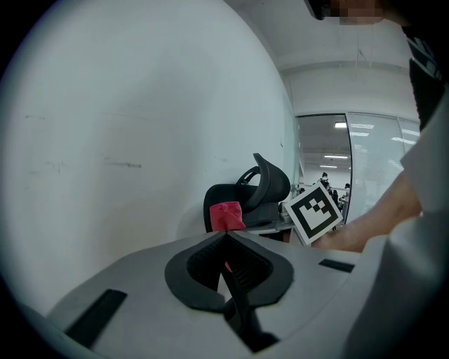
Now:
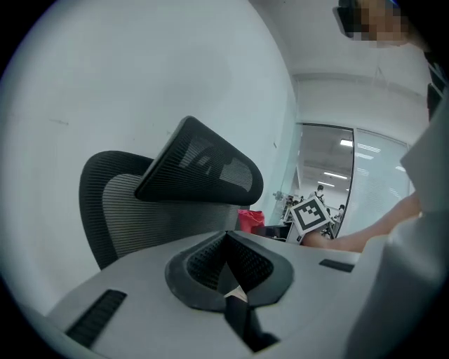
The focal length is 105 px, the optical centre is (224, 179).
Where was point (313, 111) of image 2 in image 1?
[305, 103]
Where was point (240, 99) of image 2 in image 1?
[256, 117]
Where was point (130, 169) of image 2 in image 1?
[223, 195]
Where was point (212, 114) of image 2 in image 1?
[244, 137]
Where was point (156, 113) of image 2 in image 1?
[215, 146]
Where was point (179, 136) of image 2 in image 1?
[267, 172]
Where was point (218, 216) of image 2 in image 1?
[265, 213]
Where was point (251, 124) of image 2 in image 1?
[265, 135]
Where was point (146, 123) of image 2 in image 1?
[210, 156]
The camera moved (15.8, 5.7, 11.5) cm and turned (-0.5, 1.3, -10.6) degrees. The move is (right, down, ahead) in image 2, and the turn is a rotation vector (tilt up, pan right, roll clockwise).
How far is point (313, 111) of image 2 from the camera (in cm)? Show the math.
Same point in image 1: (305, 103)
Lens distortion: too large to triangulate
Depth ≈ 135.1 cm
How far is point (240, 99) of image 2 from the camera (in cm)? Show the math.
Same point in image 1: (256, 117)
Lens distortion: too large to triangulate
Depth ≈ 43.0 cm
